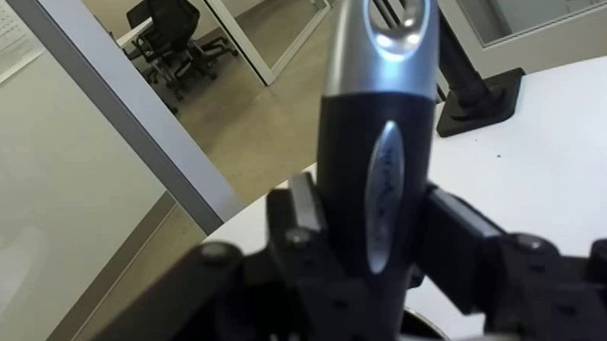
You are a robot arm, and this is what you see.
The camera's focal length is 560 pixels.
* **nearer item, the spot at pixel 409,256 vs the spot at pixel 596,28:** The spot at pixel 409,256.
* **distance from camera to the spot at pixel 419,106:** 14.2 centimeters.
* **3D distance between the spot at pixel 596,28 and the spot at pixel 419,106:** 168.9 centimeters.
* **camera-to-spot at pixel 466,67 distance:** 57.3 centimeters.
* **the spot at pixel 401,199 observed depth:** 14.5 centimeters.
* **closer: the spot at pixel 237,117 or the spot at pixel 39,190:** The spot at pixel 39,190.
